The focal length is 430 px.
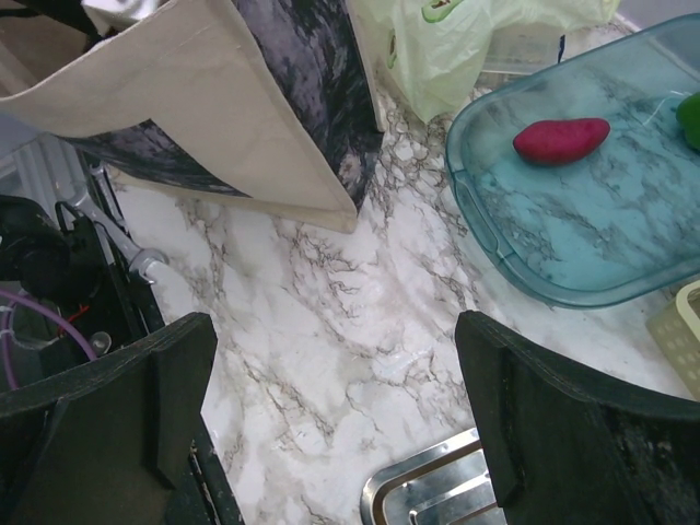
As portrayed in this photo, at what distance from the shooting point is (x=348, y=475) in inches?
16.36

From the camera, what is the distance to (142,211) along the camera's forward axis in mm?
574

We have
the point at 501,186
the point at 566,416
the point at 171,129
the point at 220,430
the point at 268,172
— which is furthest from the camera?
the point at 501,186

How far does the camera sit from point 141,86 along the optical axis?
0.286 meters

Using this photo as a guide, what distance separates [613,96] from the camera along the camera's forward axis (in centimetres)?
52.6

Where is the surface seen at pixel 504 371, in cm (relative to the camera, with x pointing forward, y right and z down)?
(10.3, 3.7, 2.6)

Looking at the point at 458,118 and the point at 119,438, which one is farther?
the point at 458,118

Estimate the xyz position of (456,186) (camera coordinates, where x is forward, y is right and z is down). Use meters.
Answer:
(0.428, 0.103, -0.078)

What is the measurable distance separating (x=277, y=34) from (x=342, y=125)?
174mm

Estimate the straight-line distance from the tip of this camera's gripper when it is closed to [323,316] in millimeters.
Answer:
334

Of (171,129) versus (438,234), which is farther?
(438,234)

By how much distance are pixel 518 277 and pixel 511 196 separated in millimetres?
154

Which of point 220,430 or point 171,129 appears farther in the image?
point 220,430

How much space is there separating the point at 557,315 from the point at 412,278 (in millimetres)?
154

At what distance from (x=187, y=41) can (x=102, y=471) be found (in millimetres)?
270

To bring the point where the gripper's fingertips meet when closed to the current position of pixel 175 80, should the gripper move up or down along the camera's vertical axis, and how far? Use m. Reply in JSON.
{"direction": "up", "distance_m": 0.146}

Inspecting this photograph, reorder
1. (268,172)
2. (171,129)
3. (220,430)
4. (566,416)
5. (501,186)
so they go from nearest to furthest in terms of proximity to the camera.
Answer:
(566,416) → (171,129) → (268,172) → (220,430) → (501,186)

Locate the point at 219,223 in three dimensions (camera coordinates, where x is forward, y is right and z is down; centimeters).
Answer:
(54.7, -17.0, -5.3)

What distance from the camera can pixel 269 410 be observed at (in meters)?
0.450

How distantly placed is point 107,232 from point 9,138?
255mm

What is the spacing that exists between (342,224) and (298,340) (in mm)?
145

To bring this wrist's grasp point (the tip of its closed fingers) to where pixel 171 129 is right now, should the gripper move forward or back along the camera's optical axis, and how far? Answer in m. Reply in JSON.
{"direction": "forward", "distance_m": 0.177}

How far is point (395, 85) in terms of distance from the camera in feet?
1.924

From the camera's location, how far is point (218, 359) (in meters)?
0.480

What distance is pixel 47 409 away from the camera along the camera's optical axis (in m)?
0.069

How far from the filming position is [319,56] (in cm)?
36.6

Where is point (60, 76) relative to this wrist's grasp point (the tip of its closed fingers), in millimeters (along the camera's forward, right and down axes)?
(110, -172, -135)
